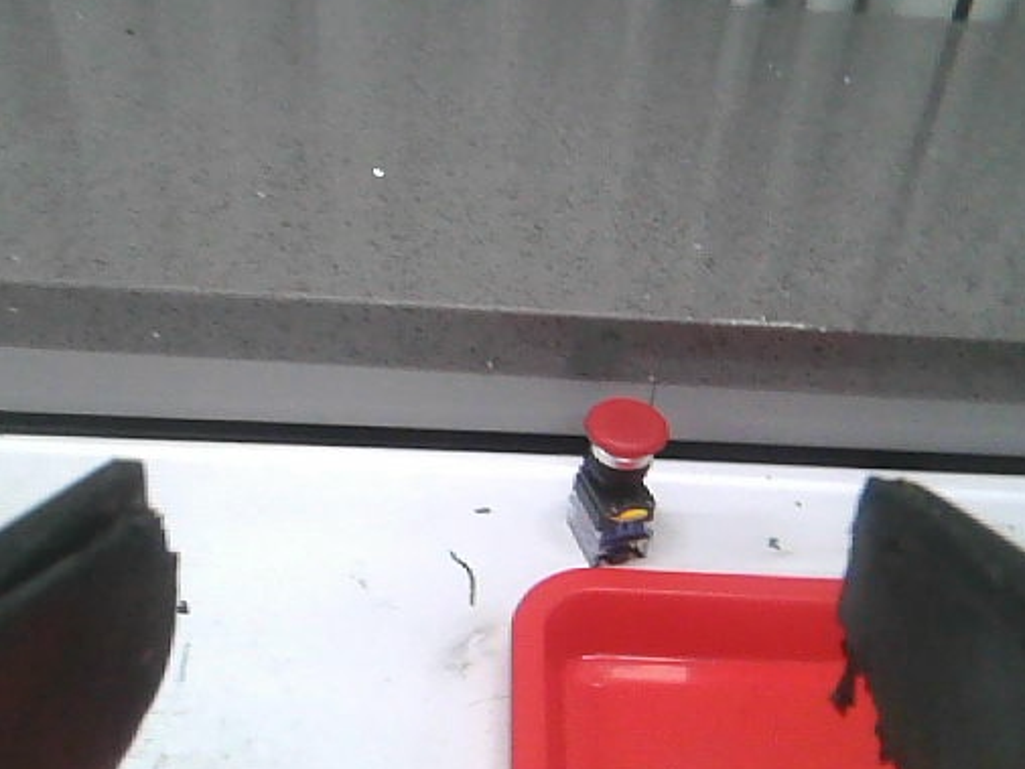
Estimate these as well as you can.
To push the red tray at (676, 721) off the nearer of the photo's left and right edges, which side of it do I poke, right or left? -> left
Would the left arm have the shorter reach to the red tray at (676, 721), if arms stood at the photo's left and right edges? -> no
